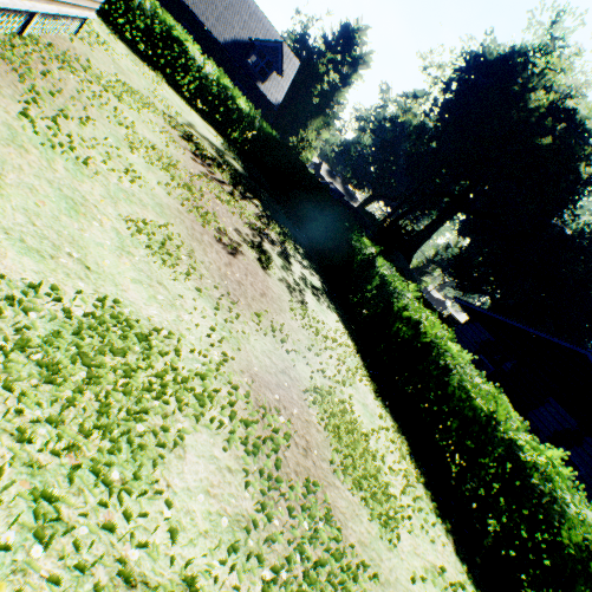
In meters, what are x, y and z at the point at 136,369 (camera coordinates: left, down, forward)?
(1.67, 0.76, 4.02)

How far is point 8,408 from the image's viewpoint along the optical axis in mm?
2873

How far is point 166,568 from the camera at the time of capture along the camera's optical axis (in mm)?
2857

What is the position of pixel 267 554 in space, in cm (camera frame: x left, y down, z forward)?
(27, 244, 362)

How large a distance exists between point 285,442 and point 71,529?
2.79m

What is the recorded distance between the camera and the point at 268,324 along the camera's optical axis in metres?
7.78

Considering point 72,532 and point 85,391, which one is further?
point 85,391

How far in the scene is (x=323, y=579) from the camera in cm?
394

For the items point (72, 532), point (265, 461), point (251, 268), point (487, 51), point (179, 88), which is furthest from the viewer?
point (487, 51)

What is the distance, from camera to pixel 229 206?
11.6 m

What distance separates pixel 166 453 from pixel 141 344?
138 cm

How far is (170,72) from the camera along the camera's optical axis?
20174mm

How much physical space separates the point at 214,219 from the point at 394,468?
7.08 m

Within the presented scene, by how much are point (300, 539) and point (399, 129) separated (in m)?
74.8

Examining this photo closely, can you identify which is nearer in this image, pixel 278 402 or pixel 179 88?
pixel 278 402

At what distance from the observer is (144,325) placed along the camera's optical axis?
189 inches

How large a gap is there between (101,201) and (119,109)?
5494 millimetres

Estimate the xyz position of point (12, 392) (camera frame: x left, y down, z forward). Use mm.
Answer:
(2175, 739, 2976)

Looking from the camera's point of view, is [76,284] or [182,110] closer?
[76,284]

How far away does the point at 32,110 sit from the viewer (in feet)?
20.9

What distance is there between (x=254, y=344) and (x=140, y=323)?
2.36 metres

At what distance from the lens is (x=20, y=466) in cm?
266

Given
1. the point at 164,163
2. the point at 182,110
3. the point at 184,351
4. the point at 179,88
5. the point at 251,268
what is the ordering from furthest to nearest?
the point at 179,88
the point at 182,110
the point at 164,163
the point at 251,268
the point at 184,351
